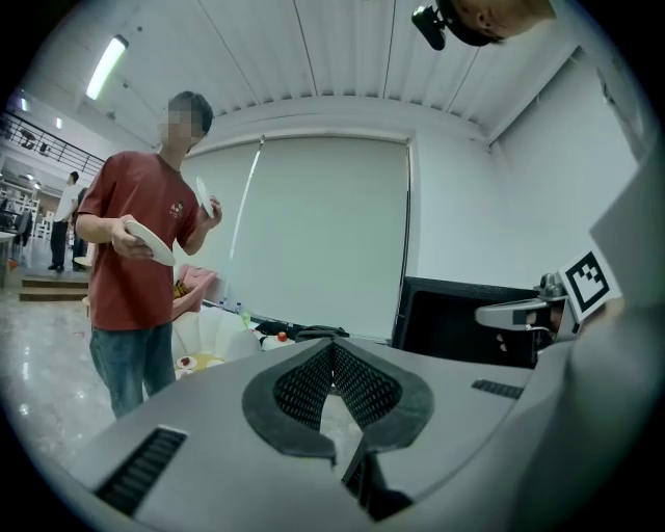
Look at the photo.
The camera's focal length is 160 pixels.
What's the spatial distance between the spot at <432, 255> and the white chair @ <216, 331>? Answer in a sentence. Answer: The distance of the spot at <432, 255> from the white chair @ <216, 331> is about 1.73 metres.
Out of the white chair @ <216, 331> and the spot at <228, 222>, which is closer in? Answer in a sentence. Answer: Of the white chair @ <216, 331> and the spot at <228, 222>, the lower depth value goes to the white chair @ <216, 331>.
What is the distance between the spot at <228, 222> and the spot at <204, 272>, measured point to point? Answer in a sentence. Answer: A straight line from the spot at <228, 222> to the spot at <204, 272> would be 0.57 metres long.
I'd like the distance from the camera to the spot at <384, 215>. Answer in a sentence. Answer: From the viewpoint of this photo, the spot at <384, 215> is 1.31 metres away.
Say the depth of the spot at <432, 255>. Answer in a sentence. Answer: The depth of the spot at <432, 255> is 1.03 metres.
How far does the spot at <352, 307> lie from the point of view of this shot? Answer in a sentence. Answer: From where the picture was taken, the spot at <352, 307> is about 1.28 metres away.
Measure the straight-line distance from the spot at <376, 259> to the spot at <352, 307>. Answer in a sentence. Answer: Measured in 3D, the distance from the spot at <376, 259> to the spot at <352, 307> is 0.45 metres.
Compute the depth of the spot at <394, 253> in camera coordinates. Answer in a sentence. Answer: The z-distance from the camera to the spot at <394, 253> is 1.28 metres.
